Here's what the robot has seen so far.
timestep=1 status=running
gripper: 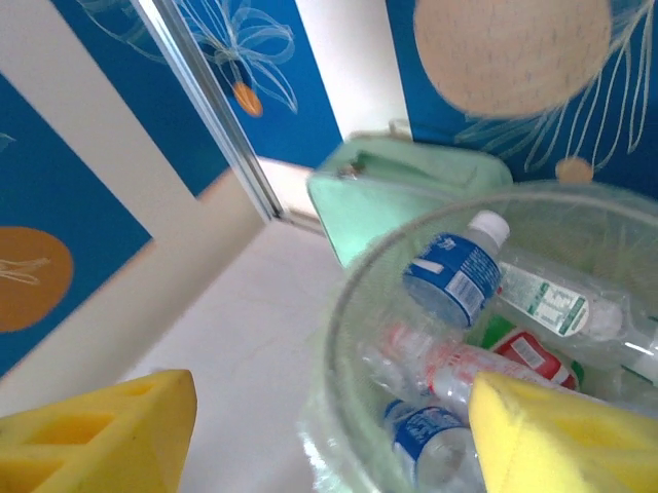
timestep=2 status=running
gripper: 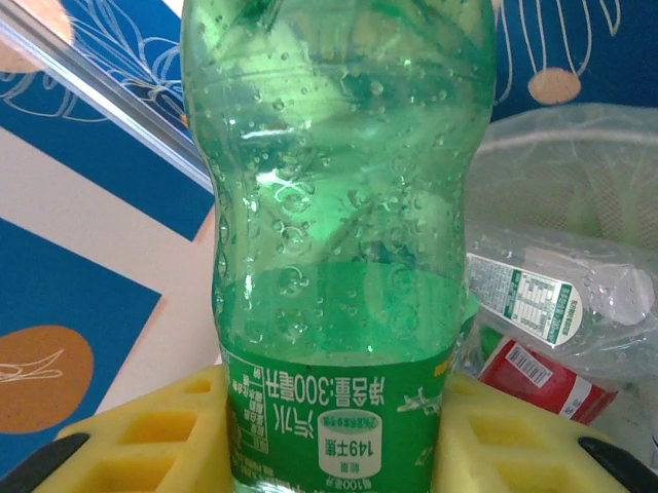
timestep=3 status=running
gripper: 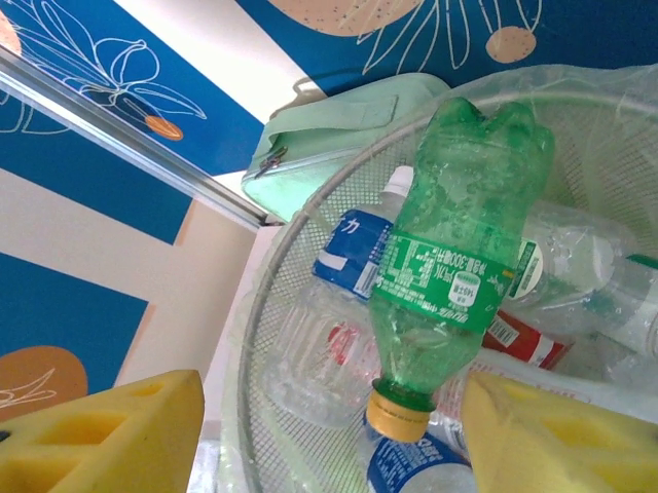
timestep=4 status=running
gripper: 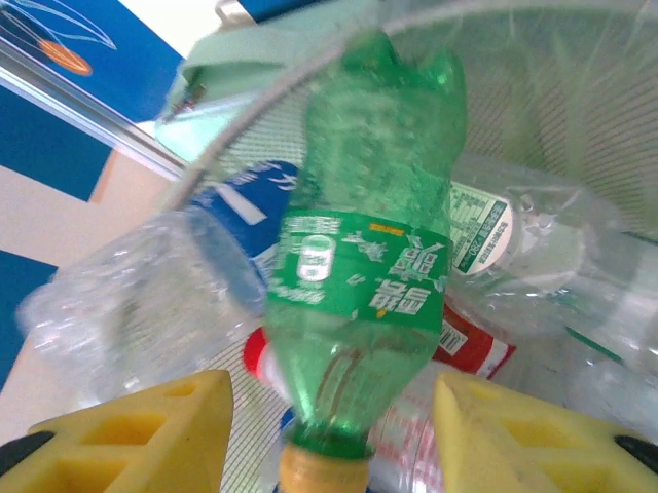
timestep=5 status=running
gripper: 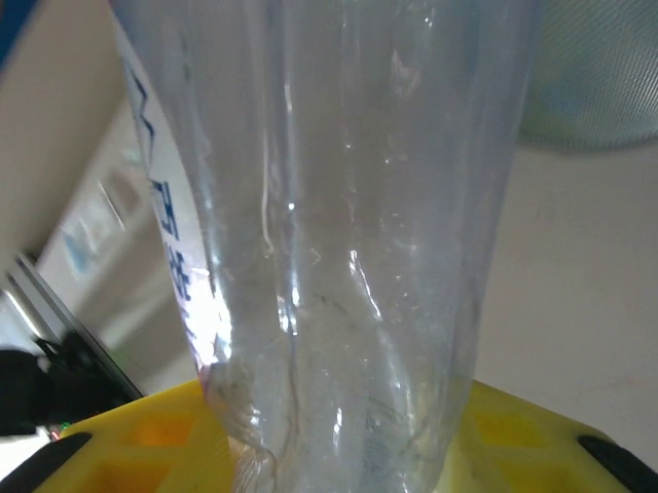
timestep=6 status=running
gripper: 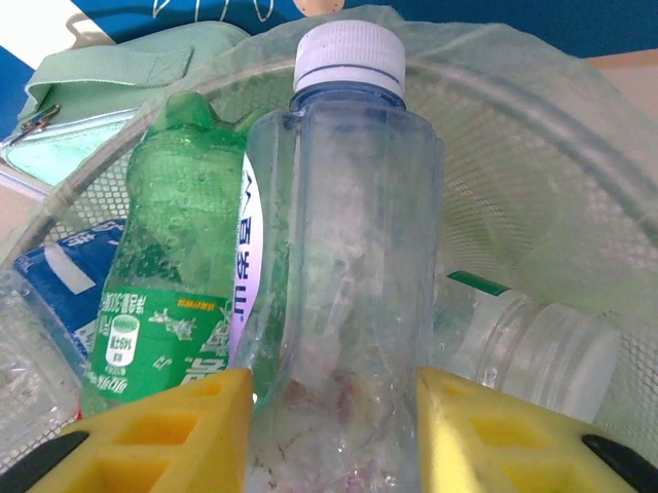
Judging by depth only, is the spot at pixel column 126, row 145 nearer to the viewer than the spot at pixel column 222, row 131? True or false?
false
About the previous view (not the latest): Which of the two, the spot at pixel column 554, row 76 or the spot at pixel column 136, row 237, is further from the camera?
the spot at pixel column 136, row 237
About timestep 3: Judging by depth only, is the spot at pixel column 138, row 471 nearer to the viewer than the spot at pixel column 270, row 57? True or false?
true
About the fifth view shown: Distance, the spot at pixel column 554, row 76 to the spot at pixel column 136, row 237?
around 48.5 cm
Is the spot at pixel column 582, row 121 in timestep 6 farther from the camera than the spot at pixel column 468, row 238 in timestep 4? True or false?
false
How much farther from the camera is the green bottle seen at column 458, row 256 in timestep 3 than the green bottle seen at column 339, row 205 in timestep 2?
9.8 cm
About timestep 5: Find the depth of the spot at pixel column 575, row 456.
around 5.8 cm
